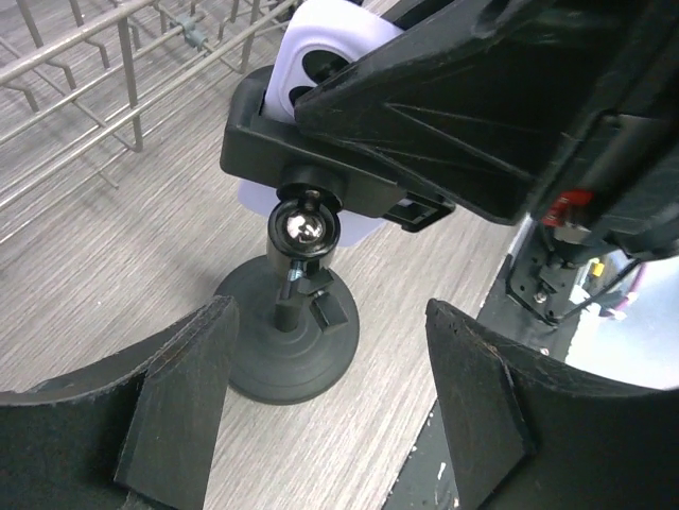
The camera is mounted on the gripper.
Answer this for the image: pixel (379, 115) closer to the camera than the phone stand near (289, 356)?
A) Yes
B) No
A
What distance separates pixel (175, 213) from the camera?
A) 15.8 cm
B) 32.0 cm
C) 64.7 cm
B
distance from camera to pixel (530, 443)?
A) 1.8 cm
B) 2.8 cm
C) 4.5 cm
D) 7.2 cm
D
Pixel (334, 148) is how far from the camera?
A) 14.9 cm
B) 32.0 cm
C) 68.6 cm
A
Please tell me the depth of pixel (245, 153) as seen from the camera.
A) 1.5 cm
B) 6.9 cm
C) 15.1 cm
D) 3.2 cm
C
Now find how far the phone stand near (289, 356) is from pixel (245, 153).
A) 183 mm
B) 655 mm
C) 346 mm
A
